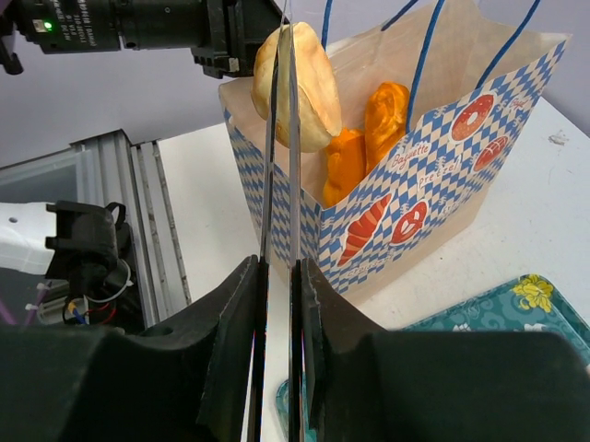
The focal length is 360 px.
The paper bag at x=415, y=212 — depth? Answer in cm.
33.9

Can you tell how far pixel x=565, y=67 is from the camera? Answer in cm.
61.4

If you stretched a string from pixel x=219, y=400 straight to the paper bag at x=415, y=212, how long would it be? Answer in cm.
30.6

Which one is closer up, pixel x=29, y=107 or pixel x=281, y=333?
pixel x=281, y=333

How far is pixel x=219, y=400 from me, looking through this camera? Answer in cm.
6.4

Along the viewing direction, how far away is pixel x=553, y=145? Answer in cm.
60.0

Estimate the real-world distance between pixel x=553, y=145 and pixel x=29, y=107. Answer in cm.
86.0

